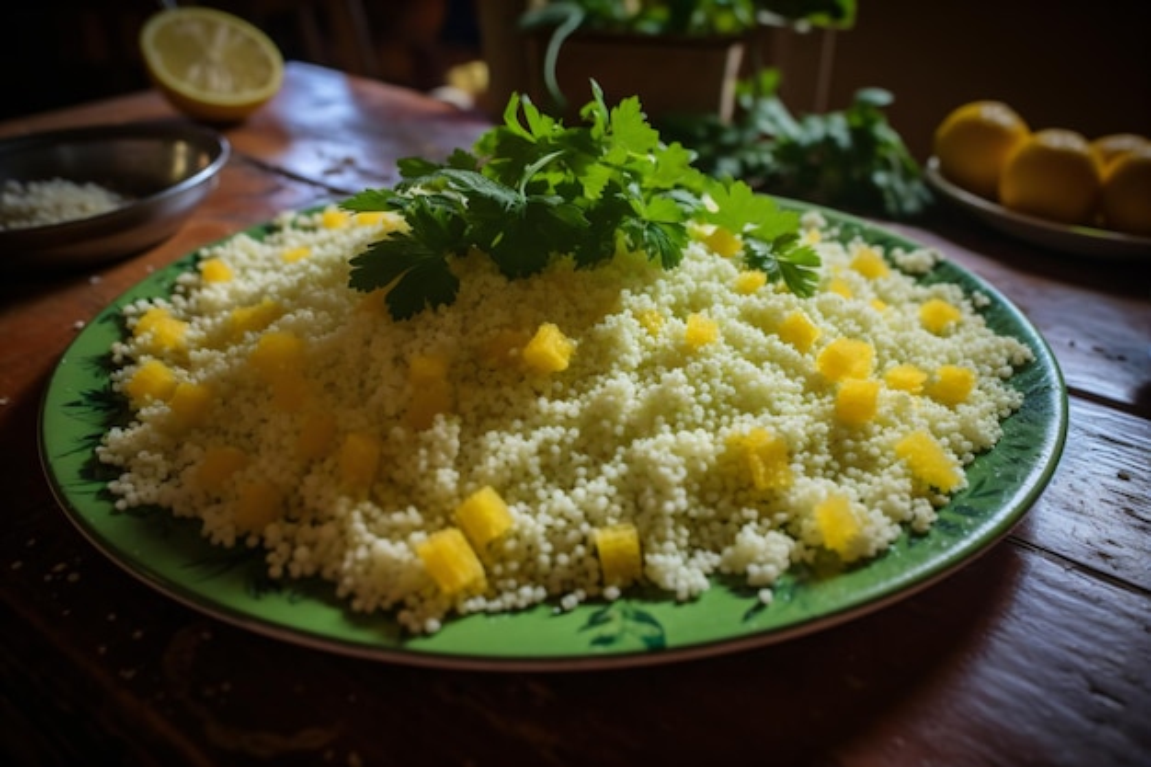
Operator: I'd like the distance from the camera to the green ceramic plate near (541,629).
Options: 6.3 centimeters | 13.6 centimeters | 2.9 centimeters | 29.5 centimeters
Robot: 29.5 centimeters
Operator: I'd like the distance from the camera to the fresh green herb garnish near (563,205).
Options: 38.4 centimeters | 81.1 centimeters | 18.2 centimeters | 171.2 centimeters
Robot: 38.4 centimeters
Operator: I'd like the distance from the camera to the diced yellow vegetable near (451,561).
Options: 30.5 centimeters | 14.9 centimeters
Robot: 30.5 centimeters
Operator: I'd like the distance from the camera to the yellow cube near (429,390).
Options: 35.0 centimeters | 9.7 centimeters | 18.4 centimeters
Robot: 35.0 centimeters
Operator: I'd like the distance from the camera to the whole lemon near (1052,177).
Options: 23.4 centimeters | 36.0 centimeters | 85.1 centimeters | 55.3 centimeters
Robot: 55.3 centimeters
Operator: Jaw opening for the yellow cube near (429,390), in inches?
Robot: 0.6 inches
